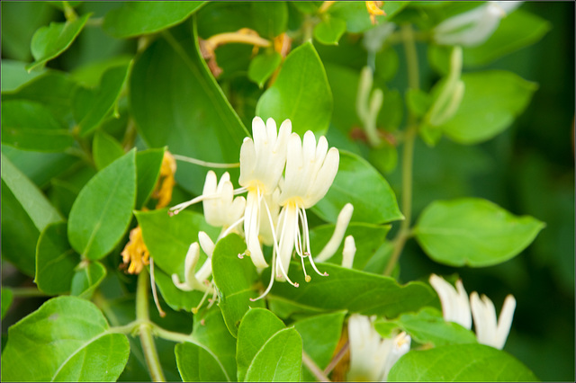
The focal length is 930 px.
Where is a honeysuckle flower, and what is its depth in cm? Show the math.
Pixel: (260, 176)
Edge pixels: (255, 264), (269, 119)
Span in the image = sqrt((269 - 255)**2 + (264 - 119)**2) = 146 px
Real span ~ 3.4 cm
Distance from the camera = focal length * real span / span in the image = 930 * 3.4 / 146 = 21.7 cm
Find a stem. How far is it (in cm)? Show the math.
Pixel: (406, 150)
Edge pixels: (390, 274), (411, 28)
Span in the image = sqrt((411 - 390)**2 + (274 - 28)**2) = 247 px
Real span ~ 8.4 cm
Distance from the camera = focal length * real span / span in the image = 930 * 8.4 / 247 = 31.6 cm
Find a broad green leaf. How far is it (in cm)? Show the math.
Pixel: (184, 109)
Edge pixels: (151, 44), (232, 177)
Span in the image = sqrt((232 - 151)**2 + (177 - 44)**2) = 156 px
Real span ~ 4.4 cm
Distance from the camera = focal length * real span / span in the image = 930 * 4.4 / 156 = 26.2 cm
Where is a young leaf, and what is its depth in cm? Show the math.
Pixel: (473, 232)
Edge pixels: (414, 230), (536, 234)
Span in the image = sqrt((536 - 414)**2 + (234 - 230)**2) = 122 px
Real span ~ 3.8 cm
Distance from the camera = focal length * real span / span in the image = 930 * 3.8 / 122 = 29.0 cm
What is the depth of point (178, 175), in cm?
26.0
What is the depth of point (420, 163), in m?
0.427
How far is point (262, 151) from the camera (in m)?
0.214
